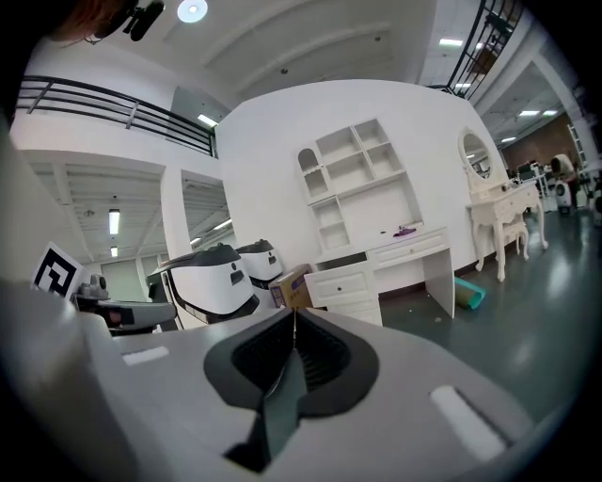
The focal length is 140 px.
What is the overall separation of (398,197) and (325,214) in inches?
31.70

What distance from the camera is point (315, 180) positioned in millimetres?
1369

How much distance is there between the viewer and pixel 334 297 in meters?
0.763

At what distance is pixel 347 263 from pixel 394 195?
91.6 centimetres

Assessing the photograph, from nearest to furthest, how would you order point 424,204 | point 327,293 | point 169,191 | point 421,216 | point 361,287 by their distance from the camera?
point 361,287, point 327,293, point 421,216, point 424,204, point 169,191

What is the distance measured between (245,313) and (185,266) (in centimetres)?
46.2

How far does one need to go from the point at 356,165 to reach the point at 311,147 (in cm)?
52.8

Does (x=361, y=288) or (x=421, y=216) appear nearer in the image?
(x=361, y=288)

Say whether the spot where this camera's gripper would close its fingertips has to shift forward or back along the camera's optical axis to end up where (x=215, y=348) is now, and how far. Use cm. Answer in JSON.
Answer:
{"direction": "back", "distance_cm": 6.2}

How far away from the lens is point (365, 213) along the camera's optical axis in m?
1.422

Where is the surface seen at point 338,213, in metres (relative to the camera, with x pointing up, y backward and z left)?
(0.286, -1.523, -0.435)

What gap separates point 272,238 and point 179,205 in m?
1.257

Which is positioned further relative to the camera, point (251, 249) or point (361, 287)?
point (251, 249)

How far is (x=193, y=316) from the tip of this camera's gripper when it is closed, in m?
0.905

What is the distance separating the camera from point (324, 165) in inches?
50.60

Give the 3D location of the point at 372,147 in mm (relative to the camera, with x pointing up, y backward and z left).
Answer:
(860, -1111, -686)

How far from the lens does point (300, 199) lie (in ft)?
5.441

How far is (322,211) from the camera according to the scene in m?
1.589

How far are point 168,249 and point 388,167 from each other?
2.627 m

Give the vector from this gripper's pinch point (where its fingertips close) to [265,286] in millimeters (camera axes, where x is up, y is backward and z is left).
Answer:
(-401, -1193, 308)

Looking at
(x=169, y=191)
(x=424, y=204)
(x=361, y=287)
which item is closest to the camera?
(x=361, y=287)

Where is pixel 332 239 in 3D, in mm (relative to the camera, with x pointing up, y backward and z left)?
(-6, -1575, -381)

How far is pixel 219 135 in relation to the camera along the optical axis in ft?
7.129

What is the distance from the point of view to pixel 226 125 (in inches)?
82.69

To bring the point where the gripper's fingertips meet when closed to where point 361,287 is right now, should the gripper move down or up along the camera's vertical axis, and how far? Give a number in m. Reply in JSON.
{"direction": "down", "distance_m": 0.206}

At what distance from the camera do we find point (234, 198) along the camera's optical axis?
81.43 inches

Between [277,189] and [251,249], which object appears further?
[277,189]
